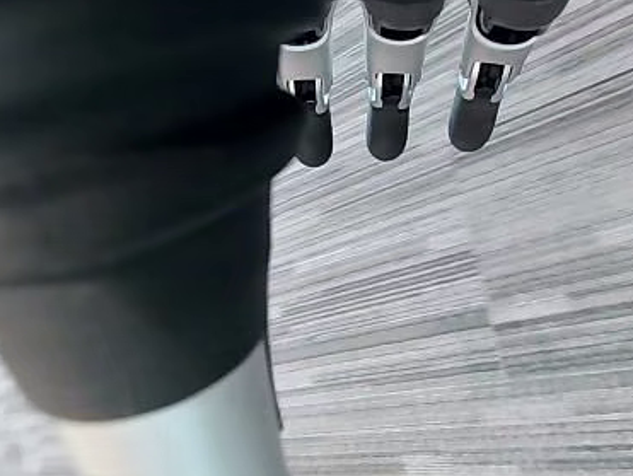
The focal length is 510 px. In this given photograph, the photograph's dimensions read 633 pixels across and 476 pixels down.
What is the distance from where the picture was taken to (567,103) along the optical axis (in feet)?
1.805

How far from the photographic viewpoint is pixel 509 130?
1.954 ft

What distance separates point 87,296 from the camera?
2.27 inches

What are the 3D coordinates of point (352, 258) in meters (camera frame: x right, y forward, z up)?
(0.055, 0.763, -0.029)

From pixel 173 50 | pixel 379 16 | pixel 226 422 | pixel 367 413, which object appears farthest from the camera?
pixel 367 413

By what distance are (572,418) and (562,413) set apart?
12 millimetres

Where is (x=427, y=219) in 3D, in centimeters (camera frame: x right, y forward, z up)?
(15.0, 68.0, 2.6)

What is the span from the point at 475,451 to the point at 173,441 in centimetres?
67.9

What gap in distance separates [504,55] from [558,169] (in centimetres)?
48.9

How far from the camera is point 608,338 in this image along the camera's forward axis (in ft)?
1.809

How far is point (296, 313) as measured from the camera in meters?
0.844

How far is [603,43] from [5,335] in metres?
0.615

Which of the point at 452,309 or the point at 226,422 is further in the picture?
the point at 452,309

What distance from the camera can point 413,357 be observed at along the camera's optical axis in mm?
708

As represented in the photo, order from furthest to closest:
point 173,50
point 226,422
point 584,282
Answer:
1. point 584,282
2. point 226,422
3. point 173,50

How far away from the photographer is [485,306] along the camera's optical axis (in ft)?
2.094

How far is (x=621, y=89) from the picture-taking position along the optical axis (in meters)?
0.516

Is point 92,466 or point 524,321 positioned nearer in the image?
point 92,466

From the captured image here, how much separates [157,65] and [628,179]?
0.594 metres

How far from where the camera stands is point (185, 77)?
1.97 inches

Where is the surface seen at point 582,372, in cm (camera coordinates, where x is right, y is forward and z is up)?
(30.2, 57.0, -15.2)

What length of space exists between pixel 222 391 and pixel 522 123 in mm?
598
